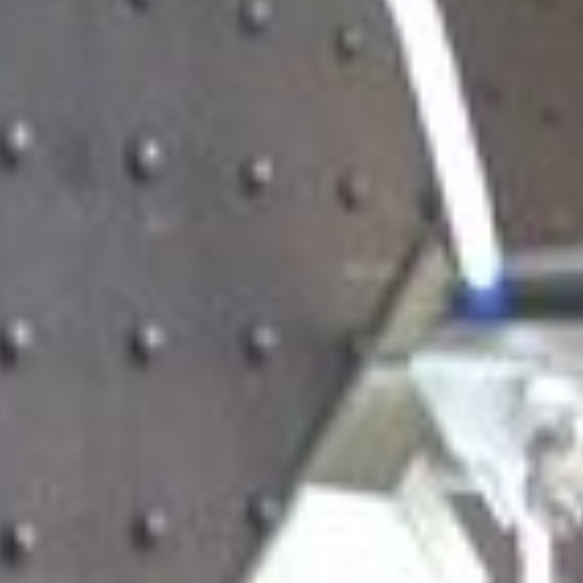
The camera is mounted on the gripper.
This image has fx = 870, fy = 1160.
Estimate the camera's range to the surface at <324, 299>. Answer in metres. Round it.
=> about 0.18 metres
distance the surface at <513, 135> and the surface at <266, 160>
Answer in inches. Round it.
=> about 3 inches
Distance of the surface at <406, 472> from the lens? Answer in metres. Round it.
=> about 0.15 metres
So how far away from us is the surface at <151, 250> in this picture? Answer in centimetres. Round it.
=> about 15 centimetres
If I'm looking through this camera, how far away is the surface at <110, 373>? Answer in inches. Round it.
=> about 6 inches
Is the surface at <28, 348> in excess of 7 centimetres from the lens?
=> yes
